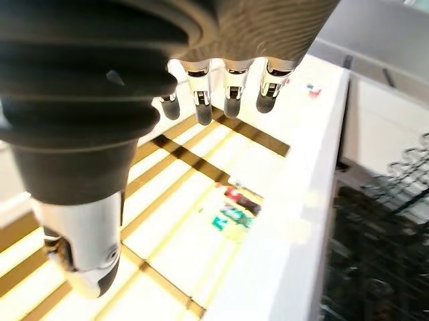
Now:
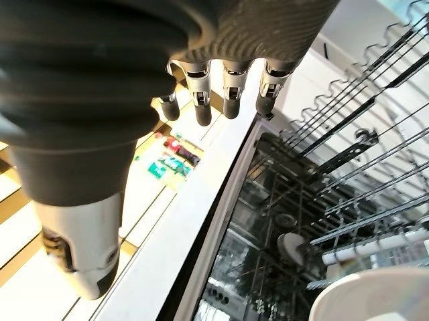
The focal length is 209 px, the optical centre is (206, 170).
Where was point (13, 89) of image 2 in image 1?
on the gripper
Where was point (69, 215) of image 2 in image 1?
on the gripper
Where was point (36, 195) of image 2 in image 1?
on the gripper
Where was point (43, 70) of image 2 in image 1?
on the gripper
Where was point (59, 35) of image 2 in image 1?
on the gripper
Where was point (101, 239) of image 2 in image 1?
on the gripper
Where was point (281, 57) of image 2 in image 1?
on the gripper
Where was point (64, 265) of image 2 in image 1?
on the gripper
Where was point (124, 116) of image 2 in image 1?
on the gripper
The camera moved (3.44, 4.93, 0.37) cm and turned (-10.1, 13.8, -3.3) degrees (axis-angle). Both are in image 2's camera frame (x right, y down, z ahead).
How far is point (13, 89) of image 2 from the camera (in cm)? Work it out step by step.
Same point in image 1: it moves with the camera, so can't triangulate
Estimated depth ≈ 4.2 cm
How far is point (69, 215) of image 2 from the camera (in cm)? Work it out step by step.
Same point in image 1: it moves with the camera, so can't triangulate
Estimated depth ≈ 6.5 cm
